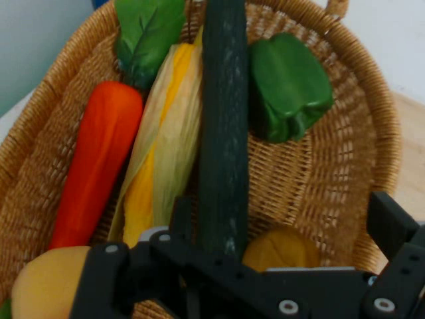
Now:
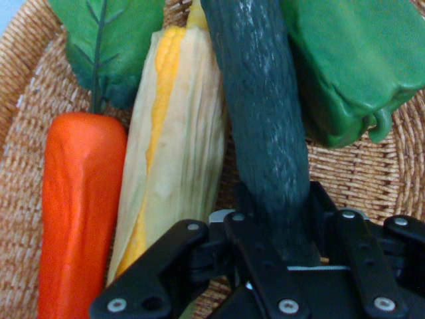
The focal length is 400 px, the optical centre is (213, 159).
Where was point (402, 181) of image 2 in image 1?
[313, 169]
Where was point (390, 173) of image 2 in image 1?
[306, 163]
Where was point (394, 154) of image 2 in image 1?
[310, 152]
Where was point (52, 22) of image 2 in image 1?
[113, 23]
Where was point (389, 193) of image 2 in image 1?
[304, 175]
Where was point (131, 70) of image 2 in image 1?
[152, 65]
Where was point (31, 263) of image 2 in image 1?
[54, 180]
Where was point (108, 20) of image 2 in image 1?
[149, 30]
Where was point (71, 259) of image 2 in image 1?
[95, 174]
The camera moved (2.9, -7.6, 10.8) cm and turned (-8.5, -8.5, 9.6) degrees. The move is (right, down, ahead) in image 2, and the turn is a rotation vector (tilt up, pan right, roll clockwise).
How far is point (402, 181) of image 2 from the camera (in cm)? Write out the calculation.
In image 1: (313, 169)
Lens distortion: small
Without the rotation = (313, 169) rotated by (8.5, 8.5, -9.6) degrees = (375, 85)
Shift in y = 85 - 181 = -96 px
Pixels from centre = 85 - 159 = -74 px
Depth = (focal length * move down - pixels from centre * move ahead) / shift = (400 * (-7.6) - (-74) * 10.8) / (-96) = (-3040 - (-799.2)) / (-96) = -2240.8 / (-96) = 23.3 cm
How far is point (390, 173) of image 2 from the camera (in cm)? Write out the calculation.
In image 1: (306, 163)
Lens distortion: small
Without the rotation = (306, 163) rotated by (8.5, 8.5, -9.6) degrees = (367, 80)
Shift in y = 80 - 173 = -93 px
Pixels from centre = 80 - 159 = -79 px
Depth = (focal length * move down - pixels from centre * move ahead) / shift = (400 * (-7.6) - (-79) * 10.8) / (-93) = (-3040 - (-853.2)) / (-93) = -2186.8 / (-93) = 23.5 cm
